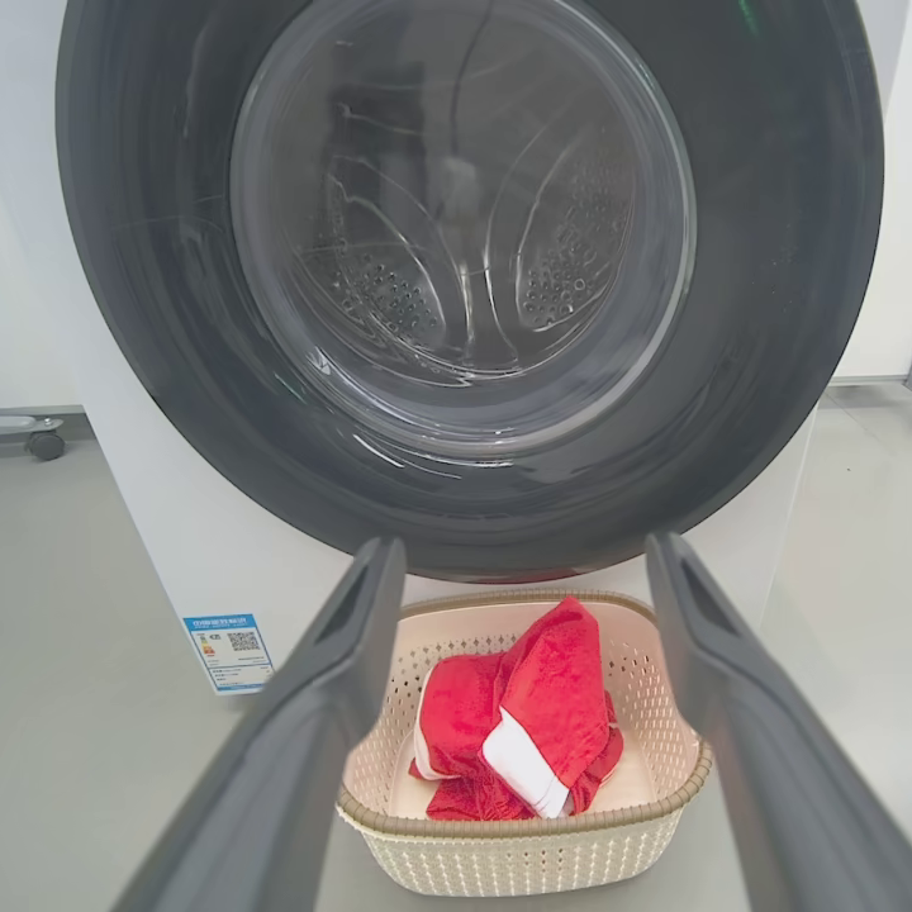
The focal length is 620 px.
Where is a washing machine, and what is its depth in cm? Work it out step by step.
Location: (338, 318)
Opposite edges: (62, 346), (844, 346)
Span in the image = 844 - 62 = 782 px
Actual span: about 53.6 cm
Distance = focal length * actual span / span in the image = 620 * 53.6 / 782 = 42.5 cm
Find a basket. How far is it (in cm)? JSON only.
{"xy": [445, 856], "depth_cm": 40.1}
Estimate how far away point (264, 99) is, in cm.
37.7
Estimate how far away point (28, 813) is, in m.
0.470
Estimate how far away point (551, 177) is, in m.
0.432
